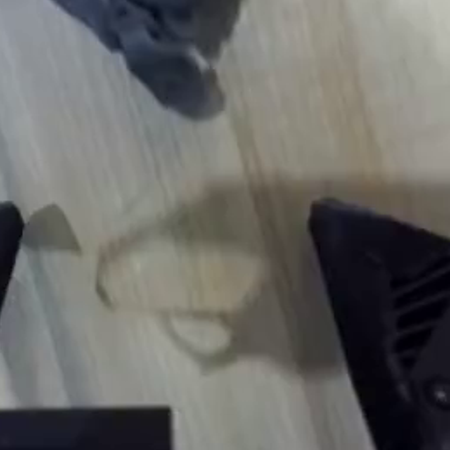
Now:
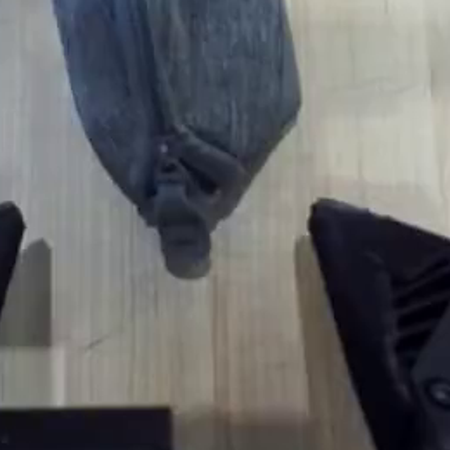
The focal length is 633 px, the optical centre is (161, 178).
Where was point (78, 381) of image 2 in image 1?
[121, 245]
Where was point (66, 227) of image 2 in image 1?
[64, 97]
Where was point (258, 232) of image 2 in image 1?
[266, 44]
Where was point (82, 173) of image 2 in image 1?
[62, 36]
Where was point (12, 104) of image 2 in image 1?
out of view
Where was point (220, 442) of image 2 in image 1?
[275, 269]
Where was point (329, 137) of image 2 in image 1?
out of view
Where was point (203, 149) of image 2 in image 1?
out of view
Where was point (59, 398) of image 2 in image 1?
[108, 265]
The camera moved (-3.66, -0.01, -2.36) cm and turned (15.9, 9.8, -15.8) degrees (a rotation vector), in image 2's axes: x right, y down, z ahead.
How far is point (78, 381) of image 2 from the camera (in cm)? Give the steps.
In image 1: (121, 245)
Lens distortion: small
With the camera's turn undone = (121, 245) rotated by (-15.9, -9.8, 15.8) degrees = (-41, 405)
Disparity in x = -41 - 78 = -119 px
Pixels from centre = -41 - 161 = -202 px
Depth = (focal length * move right - pixels from centre * move ahead) / disparity = (633 * (-3.66) - (-202) * (-2.36)) / (-119) = (-2316.78 - 476.72) / (-119) = -2793.5 / (-119) = 23.5 cm
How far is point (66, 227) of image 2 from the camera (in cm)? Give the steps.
In image 1: (64, 97)
Lens distortion: small
With the camera's turn undone = (64, 97) rotated by (-15.9, -9.8, 15.8) degrees = (-47, 232)
Disparity in x = -47 - 66 = -113 px
Pixels from centre = -47 - 161 = -208 px
Depth = (focal length * move right - pixels from centre * move ahead) / disparity = (633 * (-3.66) - (-208) * (-2.36)) / (-113) = (-2316.78 - 490.88) / (-113) = -2807.66 / (-113) = 24.8 cm
